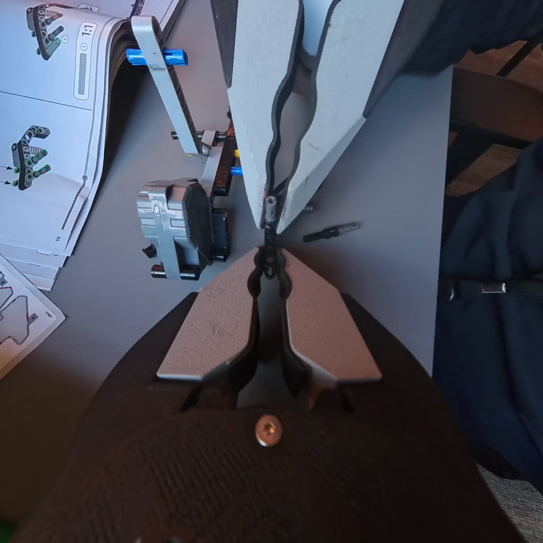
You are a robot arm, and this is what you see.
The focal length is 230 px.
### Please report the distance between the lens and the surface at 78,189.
The surface at 78,189 sits about 152 mm away.

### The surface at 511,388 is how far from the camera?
The camera is 183 mm from the surface at 511,388.

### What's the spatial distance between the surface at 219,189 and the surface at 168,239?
Estimated: 45 mm.

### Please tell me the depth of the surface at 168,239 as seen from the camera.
Depth: 109 mm.

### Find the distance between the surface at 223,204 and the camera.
The depth is 161 mm.

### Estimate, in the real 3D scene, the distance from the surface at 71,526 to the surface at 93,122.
Estimated: 199 mm.

